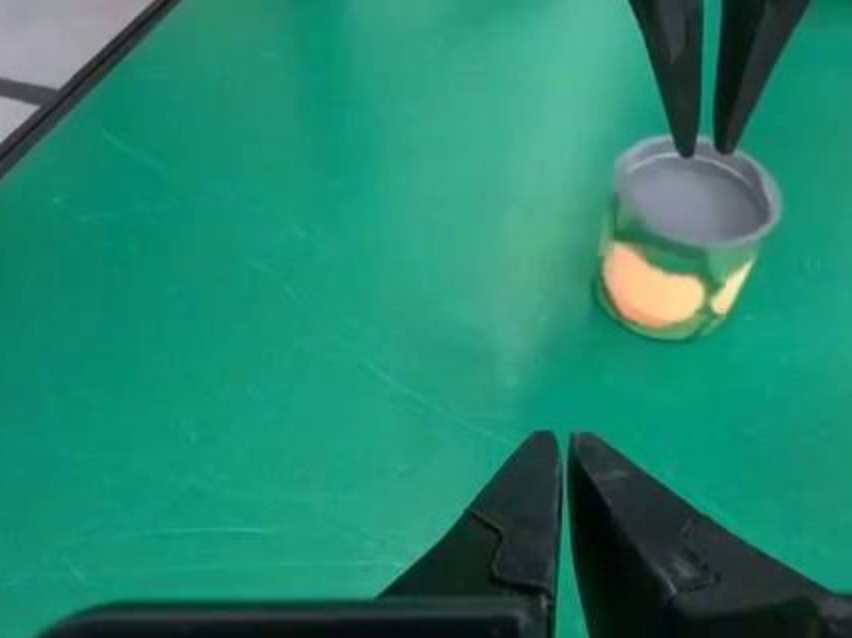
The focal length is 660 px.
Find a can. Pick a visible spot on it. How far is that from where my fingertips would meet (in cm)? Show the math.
Where the fingertips would meet: at (577, 471), depth ≈ 10.9 cm
Can: at (693, 213), depth ≈ 24.1 cm
Ahead = object depth - fingertip depth = 24.1 - 10.9 = 13.2 cm
Right of the fingertips ≈ 5.6 cm
Down from the fingertips ≈ -7.3 cm
Straight-line distance = sqrt(ahead^2 + right^2 + down^2) = sqrt(13.2^2 + 5.6^2 + (-7.3)^2) = 16.1 cm
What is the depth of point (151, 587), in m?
0.207
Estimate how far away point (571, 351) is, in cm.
26.8
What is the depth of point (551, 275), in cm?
29.2
